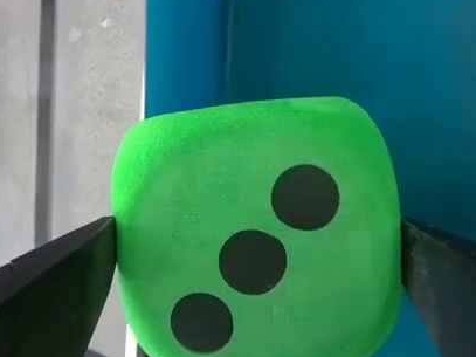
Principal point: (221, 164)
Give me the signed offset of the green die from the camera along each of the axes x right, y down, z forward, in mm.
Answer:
(9, 8, 98)
